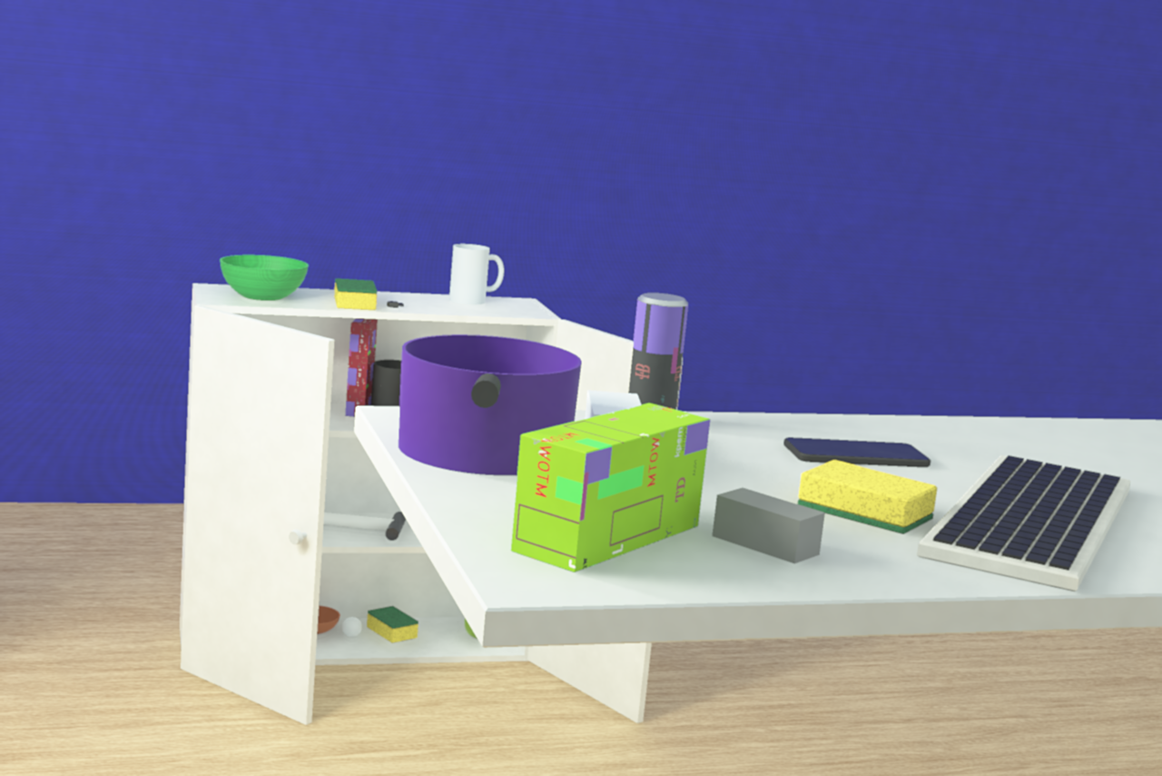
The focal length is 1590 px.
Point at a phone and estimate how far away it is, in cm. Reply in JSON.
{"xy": [856, 452], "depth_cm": 161.8}
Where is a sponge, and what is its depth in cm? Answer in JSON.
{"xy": [868, 496], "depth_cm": 139.7}
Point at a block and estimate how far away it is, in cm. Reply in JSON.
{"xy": [768, 524], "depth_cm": 129.1}
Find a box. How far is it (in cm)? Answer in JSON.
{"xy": [608, 484], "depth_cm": 122.2}
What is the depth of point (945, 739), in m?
3.07
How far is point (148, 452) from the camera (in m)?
3.97
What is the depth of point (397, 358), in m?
3.24
